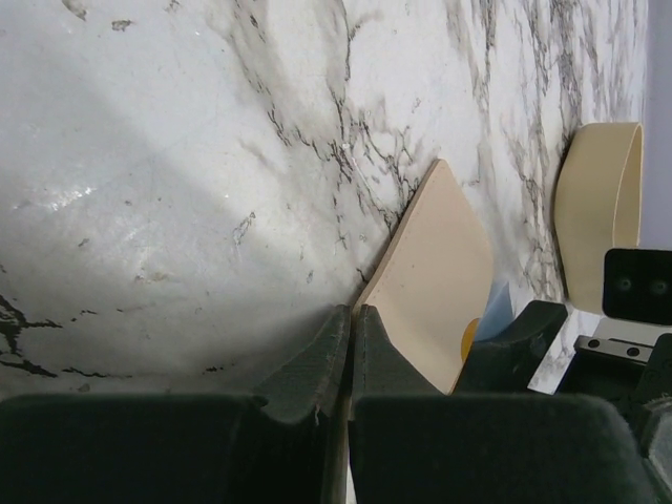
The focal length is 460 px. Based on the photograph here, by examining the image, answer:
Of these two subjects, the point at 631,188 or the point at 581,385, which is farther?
the point at 631,188

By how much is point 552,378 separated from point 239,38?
426 mm

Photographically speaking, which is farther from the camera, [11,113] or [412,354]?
[412,354]

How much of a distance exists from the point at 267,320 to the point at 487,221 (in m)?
0.150

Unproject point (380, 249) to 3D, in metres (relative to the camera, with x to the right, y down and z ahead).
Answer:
(0.016, -0.001, 0.164)

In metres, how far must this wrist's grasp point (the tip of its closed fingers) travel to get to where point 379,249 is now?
0.027

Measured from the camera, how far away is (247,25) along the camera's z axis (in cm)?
10.8

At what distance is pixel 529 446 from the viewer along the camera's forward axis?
3.0cm

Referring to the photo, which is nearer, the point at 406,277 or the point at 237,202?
the point at 237,202

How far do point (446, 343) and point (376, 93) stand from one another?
112 mm

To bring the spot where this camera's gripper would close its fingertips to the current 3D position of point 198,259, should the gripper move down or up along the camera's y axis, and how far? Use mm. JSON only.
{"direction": "up", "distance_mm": 19}

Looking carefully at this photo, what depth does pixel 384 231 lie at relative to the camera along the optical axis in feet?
0.539

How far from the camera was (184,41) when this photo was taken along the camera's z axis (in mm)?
98

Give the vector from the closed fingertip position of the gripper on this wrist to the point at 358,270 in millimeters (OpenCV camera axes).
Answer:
(1, -14, 7)

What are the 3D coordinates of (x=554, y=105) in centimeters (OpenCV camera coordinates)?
(14.6, -9.8, 29.1)

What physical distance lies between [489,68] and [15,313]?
0.203m

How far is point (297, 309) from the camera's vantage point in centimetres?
13.6

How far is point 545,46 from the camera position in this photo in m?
0.259

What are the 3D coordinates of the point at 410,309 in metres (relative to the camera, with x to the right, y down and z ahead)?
(0.029, 0.022, 0.175)

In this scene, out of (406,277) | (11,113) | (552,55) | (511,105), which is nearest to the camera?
(11,113)

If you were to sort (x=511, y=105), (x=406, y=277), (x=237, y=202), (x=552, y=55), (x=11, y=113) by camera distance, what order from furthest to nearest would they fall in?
(x=552, y=55), (x=511, y=105), (x=406, y=277), (x=237, y=202), (x=11, y=113)

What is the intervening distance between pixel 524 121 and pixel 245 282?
0.204m

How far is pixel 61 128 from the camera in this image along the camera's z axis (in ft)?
0.276

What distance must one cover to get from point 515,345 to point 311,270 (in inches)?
4.80

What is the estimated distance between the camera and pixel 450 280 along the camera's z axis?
198 mm

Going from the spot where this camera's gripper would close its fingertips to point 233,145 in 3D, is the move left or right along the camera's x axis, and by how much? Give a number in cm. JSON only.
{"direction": "left", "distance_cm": 3.1}

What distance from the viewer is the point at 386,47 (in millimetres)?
148
